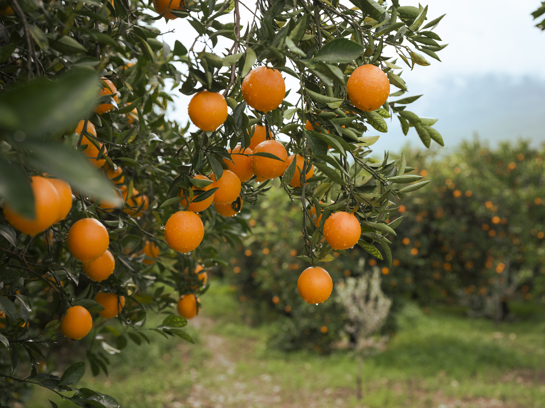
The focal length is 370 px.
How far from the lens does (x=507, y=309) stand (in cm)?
733

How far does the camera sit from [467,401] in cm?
409

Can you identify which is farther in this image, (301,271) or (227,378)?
(301,271)

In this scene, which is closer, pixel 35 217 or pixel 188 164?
pixel 35 217

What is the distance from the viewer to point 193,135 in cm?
87

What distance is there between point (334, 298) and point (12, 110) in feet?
18.6

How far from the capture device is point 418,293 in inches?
298

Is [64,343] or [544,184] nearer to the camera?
[64,343]

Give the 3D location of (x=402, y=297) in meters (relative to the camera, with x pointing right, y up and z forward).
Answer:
(2.56, -1.83, 7.20)

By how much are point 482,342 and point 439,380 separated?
1631mm

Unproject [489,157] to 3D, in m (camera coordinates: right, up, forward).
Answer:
(4.51, 0.98, 7.62)

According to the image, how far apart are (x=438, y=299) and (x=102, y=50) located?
9426mm

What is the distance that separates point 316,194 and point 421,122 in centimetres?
42

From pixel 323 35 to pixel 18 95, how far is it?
0.87 meters

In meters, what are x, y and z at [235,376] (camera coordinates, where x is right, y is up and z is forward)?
(-0.50, -2.37, 5.04)

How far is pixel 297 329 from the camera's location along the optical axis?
230 inches

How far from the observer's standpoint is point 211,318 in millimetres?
7785

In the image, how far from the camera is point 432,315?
780 centimetres

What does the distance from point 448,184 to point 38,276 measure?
7.12 meters

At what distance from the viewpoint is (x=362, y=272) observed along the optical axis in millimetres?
6000

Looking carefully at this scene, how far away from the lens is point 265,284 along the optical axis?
20.3 feet

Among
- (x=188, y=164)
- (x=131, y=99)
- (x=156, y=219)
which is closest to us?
(x=188, y=164)

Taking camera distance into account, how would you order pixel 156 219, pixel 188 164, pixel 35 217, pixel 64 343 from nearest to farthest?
1. pixel 35 217
2. pixel 188 164
3. pixel 156 219
4. pixel 64 343
